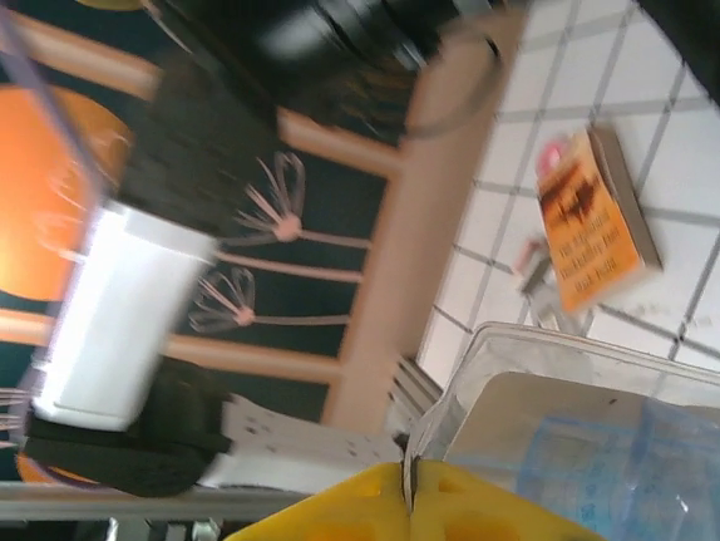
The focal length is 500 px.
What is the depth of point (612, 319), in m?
0.480
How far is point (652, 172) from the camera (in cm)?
46.9
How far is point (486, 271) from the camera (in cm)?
68.5
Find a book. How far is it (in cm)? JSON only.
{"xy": [597, 220], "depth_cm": 48.2}
